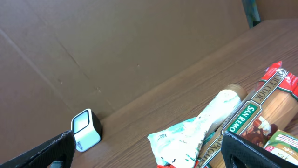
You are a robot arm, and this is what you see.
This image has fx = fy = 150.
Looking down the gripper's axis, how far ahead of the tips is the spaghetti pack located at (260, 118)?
11.3 cm.
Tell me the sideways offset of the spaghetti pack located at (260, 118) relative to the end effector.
Right: 17.1 cm.
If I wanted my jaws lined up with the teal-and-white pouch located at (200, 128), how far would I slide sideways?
Right: 8.9 cm.
